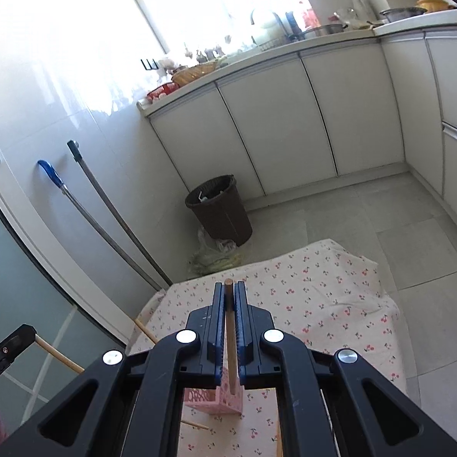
The estimated depth of the pink basket from the camera is 0.270 m.
The distance between the camera and the dark bin comes out to 1.036 m.
The width of the dark bin is 0.212 m.
